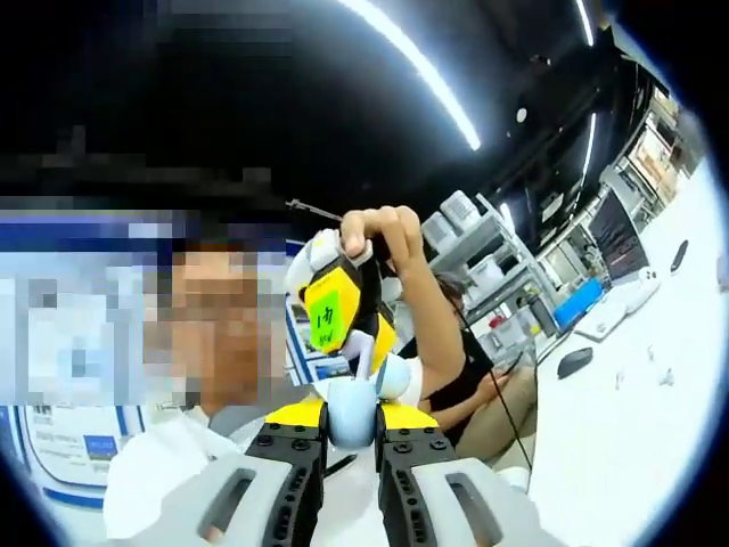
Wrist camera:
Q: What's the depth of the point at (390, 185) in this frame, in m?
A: The point at (390, 185) sits about 2.651 metres away.
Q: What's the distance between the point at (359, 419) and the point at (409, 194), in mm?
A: Best guess: 3137 millimetres.
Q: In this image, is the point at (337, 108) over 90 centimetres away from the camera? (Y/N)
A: Y
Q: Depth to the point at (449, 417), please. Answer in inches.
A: About 30.5 inches.
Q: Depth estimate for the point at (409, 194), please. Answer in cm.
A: Somewhere near 287.5 centimetres.
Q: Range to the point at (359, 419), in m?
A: Looks like 0.091 metres.
